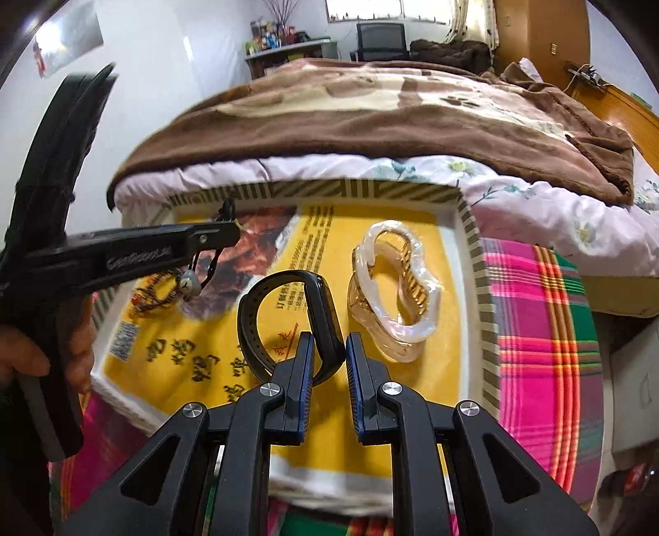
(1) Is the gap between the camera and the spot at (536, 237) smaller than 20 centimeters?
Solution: no
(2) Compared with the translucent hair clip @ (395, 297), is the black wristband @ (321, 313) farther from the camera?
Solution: no
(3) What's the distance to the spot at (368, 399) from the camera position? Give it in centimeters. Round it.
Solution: Looks like 8 centimeters.
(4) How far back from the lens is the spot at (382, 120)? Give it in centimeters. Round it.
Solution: Somewhere near 48 centimeters.
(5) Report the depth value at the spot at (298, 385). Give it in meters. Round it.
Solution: I'd estimate 0.08 meters.
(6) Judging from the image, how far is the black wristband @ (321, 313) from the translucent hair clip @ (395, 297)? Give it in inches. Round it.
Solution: I'd say 3 inches.
